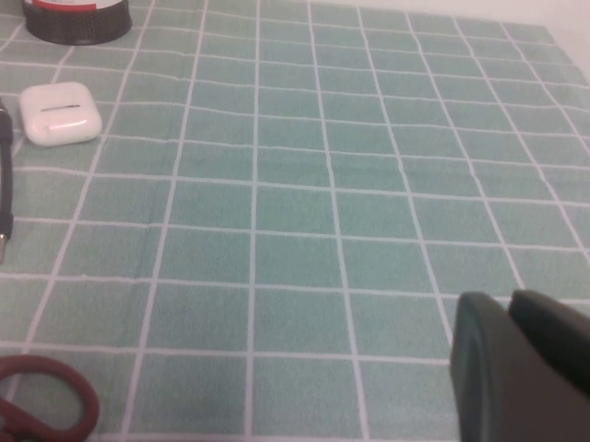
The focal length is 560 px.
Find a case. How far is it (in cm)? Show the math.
Pixel: (60, 112)
Edge pixels: (22, 119), (96, 107)
Size in pixels = √((96 - 22)² + (119 - 107)²) = 75 px
True size ≈ 5.0 cm
Depth = focal length · true size / size in pixels = 560 · 5.0 / 75 = 37.3 cm
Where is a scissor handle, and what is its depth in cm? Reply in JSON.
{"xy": [46, 397], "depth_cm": 25.6}
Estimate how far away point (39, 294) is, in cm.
30.2
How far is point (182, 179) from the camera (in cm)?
38.9
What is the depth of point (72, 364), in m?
0.271
